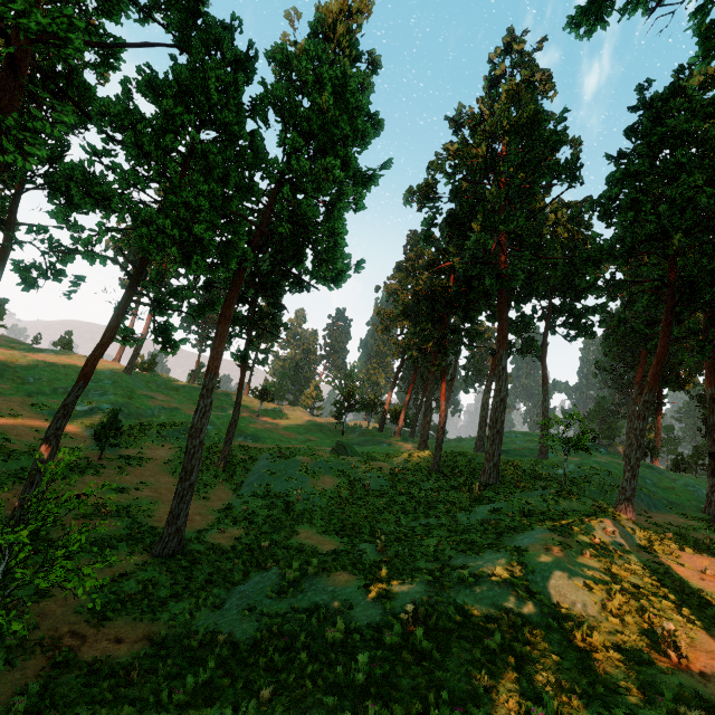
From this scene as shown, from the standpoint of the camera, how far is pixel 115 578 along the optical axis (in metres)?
12.7

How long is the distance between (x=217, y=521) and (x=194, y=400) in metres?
32.4

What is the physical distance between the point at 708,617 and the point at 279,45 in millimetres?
25710

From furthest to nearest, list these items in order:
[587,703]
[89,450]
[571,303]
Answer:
[571,303], [89,450], [587,703]

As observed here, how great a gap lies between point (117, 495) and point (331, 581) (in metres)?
14.7

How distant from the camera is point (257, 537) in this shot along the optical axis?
54.6 feet

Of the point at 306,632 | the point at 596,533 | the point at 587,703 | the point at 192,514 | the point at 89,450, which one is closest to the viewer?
the point at 587,703

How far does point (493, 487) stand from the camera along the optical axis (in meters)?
25.3

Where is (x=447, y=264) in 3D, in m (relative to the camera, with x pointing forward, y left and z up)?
(32.53, -8.18, 8.49)

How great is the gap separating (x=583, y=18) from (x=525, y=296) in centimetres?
3031

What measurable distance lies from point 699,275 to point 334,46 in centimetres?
2884

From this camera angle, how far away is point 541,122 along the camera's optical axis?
83.8ft

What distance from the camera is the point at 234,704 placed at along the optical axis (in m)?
7.07

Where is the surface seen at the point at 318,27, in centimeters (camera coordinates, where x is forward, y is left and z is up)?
(1892, 204, 1747)

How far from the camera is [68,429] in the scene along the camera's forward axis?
91.2 feet

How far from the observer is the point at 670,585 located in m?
11.6

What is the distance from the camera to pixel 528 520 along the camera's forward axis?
1770 cm

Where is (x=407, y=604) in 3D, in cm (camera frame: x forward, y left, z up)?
(926, -129, -641)

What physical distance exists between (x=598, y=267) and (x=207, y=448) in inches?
1339

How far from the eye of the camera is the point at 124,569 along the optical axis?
1334 cm

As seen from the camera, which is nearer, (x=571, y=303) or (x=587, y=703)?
(x=587, y=703)

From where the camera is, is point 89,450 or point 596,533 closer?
point 596,533

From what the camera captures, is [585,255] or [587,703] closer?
[587,703]
